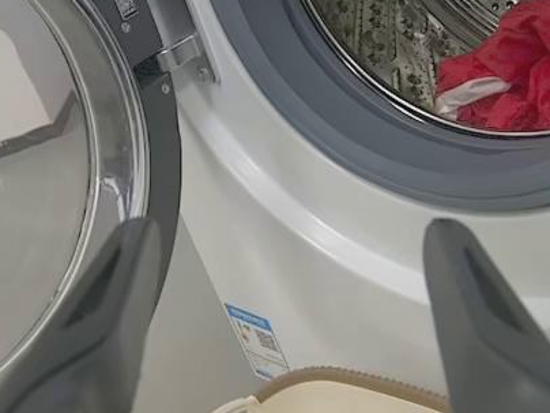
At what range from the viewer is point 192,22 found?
1.538 feet

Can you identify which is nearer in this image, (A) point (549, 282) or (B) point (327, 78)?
(A) point (549, 282)

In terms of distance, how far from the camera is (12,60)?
0.398 meters

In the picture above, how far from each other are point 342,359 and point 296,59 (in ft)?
0.878

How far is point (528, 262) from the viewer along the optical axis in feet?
1.355

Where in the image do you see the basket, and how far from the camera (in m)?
(271, 389), 0.553 m

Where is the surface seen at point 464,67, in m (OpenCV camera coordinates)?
(0.140, -0.102, 0.482)

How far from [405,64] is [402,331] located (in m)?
0.261

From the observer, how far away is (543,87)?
1.473ft

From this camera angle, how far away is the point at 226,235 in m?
0.587

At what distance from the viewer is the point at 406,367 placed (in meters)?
0.531

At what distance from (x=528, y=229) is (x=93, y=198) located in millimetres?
282

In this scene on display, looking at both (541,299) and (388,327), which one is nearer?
(541,299)

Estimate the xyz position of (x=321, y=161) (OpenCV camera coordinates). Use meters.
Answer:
(0.034, -0.032, 0.477)

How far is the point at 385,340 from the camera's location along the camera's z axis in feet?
1.724

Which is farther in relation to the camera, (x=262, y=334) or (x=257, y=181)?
(x=262, y=334)

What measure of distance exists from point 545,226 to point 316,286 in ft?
0.665

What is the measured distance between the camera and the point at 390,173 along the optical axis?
0.447 metres
